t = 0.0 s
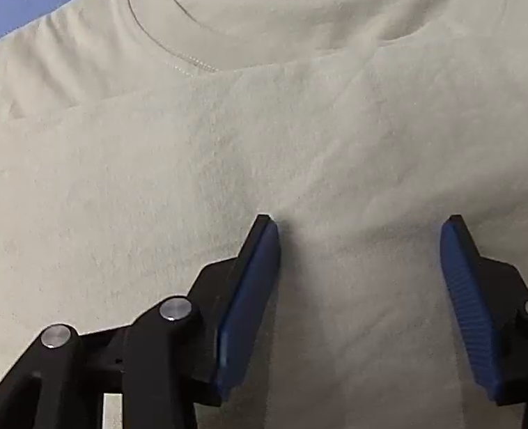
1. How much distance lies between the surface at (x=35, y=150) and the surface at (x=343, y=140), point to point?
11.0cm
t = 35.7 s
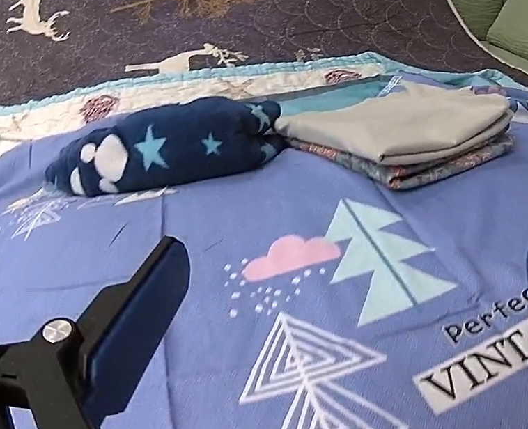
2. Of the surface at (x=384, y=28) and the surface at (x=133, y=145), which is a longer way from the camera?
the surface at (x=384, y=28)
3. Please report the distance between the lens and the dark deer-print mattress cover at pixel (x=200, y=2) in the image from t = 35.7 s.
111.6cm
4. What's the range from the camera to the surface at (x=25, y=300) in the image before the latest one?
11.6cm
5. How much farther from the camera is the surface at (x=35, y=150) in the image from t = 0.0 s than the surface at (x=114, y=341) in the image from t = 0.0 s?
5.5cm
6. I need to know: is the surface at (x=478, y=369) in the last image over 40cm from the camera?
no
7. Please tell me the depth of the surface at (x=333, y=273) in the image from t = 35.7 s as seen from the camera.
36.3cm
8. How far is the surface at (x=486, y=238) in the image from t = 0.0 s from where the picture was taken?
11.0cm
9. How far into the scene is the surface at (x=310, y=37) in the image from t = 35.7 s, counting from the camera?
106.9cm
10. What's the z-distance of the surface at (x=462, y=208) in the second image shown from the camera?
40.9cm
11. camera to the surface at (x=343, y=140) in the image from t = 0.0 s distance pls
12.9cm
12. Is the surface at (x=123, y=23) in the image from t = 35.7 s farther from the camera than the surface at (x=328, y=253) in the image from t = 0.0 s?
yes
